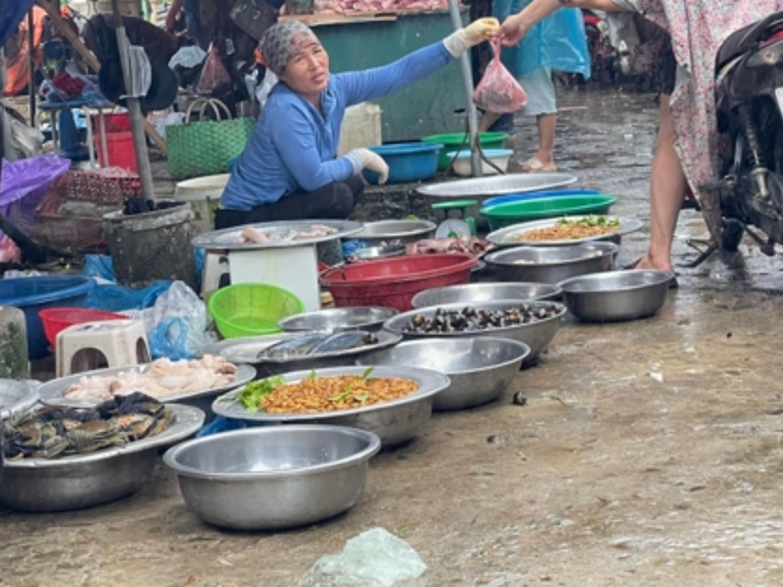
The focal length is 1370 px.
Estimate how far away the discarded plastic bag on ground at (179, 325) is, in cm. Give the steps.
Edges: (178, 280), (178, 359)
Actual size ≈ 31.9 cm
Size in pixels = 359 − 280 = 79 px
Depth = focal length × actual size ÷ size in pixels = 1370 × 31.9 ÷ 79 = 553.2 cm
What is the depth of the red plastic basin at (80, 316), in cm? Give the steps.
Edges: (46, 340), (123, 313)
Actual size ≈ 33.2 cm
Size in pixels = √((123 − 46)² + (340 − 313)²) = 82 px
Depth = focal length × actual size ÷ size in pixels = 1370 × 33.2 ÷ 82 = 554.7 cm
